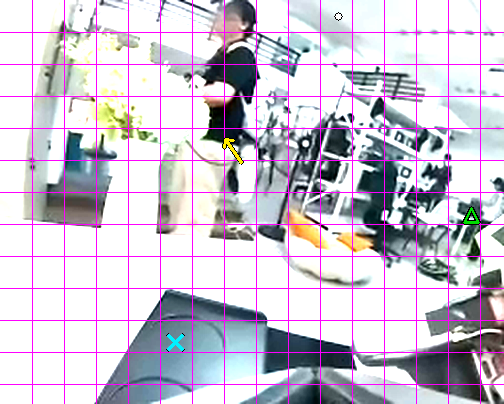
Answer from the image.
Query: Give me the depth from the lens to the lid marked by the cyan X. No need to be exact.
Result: 0.3 metres.
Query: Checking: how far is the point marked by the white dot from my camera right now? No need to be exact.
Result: 3.2 metres.
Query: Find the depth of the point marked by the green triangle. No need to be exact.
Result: 4.2 metres.
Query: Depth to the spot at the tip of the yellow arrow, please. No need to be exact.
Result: 1.5 metres.
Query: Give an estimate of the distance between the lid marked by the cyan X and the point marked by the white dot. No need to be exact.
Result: 3.9 metres.
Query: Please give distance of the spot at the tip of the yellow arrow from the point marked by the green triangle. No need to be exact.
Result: 4.7 metres.
